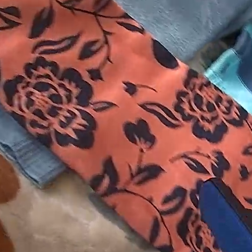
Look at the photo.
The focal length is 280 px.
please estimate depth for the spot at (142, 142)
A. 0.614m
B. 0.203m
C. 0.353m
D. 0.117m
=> B. 0.203m
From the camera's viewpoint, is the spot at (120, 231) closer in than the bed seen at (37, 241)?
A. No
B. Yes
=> A. No
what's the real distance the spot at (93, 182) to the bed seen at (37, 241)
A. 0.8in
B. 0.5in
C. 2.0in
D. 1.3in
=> C. 2.0in
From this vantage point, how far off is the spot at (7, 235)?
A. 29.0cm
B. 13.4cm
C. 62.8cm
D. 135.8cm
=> B. 13.4cm
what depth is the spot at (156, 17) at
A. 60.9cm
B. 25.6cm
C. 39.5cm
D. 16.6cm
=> B. 25.6cm
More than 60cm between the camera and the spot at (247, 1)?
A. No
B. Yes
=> A. No
